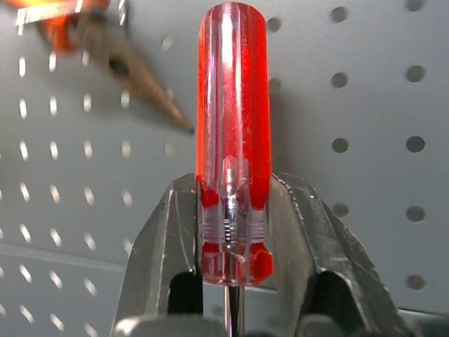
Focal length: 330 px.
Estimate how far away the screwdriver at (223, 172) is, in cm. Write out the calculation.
True size ≈ 2.2 cm
Edge pixels: (195, 173), (270, 172)
Size in the image = √((270 − 195)² + (173 − 172)²) = 75 px
Distance = focal length × true size ÷ size in the image = 330 × 2.2 ÷ 75 = 9.7 cm
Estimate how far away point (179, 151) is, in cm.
14.8
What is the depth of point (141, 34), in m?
0.151
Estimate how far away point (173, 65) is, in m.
0.146
